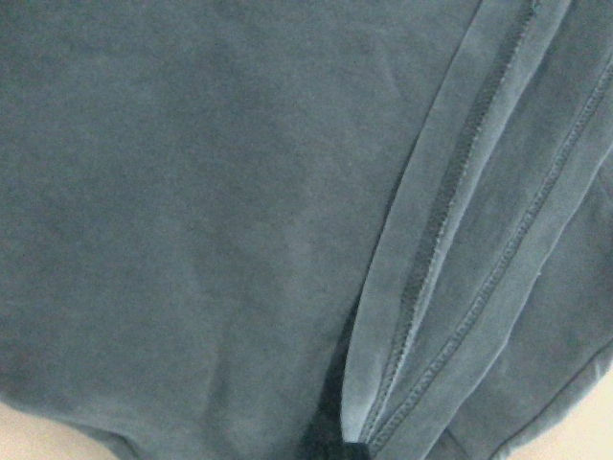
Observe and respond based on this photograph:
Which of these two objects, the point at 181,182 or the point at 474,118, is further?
the point at 474,118

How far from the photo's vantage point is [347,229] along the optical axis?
0.176 meters

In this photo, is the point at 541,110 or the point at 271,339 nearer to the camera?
the point at 271,339

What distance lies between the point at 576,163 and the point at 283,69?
0.135 metres

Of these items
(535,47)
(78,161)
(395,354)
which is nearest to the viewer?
(78,161)

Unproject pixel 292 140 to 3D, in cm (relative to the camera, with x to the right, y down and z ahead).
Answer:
(-0.6, -3.4, 17.2)

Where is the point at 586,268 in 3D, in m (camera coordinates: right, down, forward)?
(0.127, 0.018, 0.201)

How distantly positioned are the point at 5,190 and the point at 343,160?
0.119 m

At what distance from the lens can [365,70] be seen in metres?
0.177

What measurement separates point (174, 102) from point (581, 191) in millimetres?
178

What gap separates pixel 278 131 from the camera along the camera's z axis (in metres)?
0.170

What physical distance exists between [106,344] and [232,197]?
67 mm

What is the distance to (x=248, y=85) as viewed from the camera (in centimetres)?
16.8

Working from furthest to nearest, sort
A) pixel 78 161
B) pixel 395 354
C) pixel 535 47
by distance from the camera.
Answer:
pixel 535 47
pixel 395 354
pixel 78 161

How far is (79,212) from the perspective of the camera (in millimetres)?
152

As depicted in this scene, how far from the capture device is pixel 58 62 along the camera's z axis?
150mm

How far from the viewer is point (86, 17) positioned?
6.02 inches

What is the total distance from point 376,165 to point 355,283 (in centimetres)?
4.8

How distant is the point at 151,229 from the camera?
0.519 feet

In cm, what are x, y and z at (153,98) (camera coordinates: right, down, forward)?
(-5.5, -4.7, 15.9)

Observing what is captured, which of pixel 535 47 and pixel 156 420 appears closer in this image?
pixel 156 420

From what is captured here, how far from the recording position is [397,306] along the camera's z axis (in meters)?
0.175
